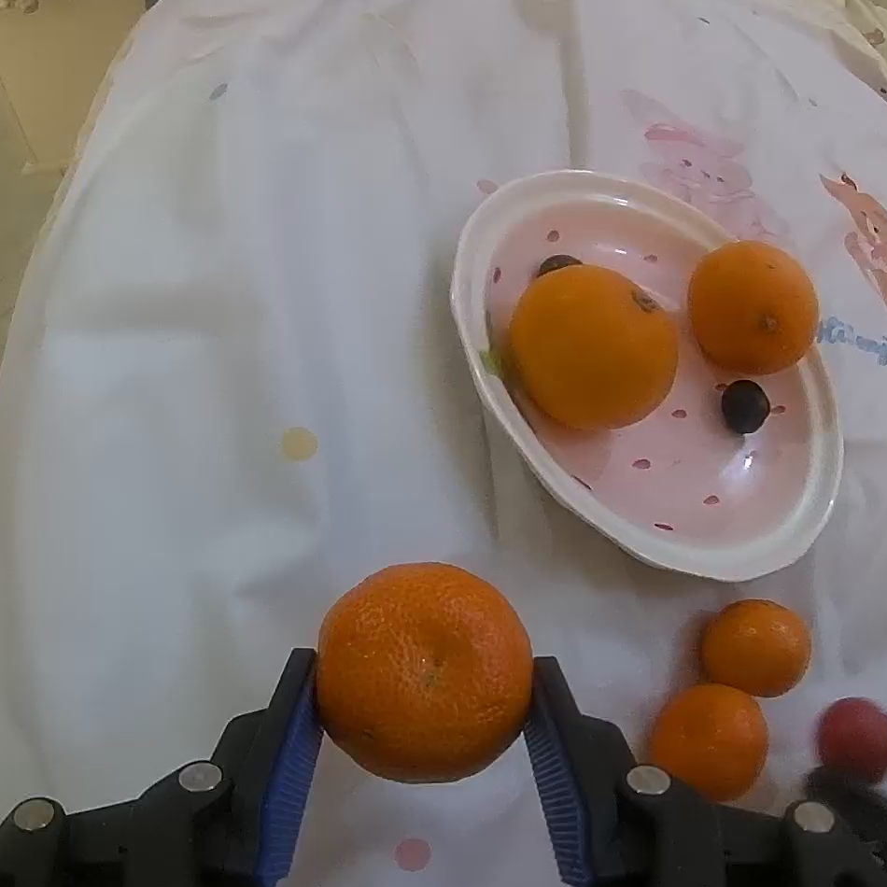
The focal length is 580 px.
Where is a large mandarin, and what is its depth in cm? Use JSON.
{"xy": [424, 673], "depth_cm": 10.0}
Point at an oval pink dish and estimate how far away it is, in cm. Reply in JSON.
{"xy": [774, 496], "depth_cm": 22.0}
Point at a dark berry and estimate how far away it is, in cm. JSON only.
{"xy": [743, 407], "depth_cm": 22.4}
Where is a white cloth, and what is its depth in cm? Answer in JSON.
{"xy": [195, 393], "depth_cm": 17.0}
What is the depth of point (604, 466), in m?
0.212
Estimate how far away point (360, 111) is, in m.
0.229
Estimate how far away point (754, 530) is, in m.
0.208
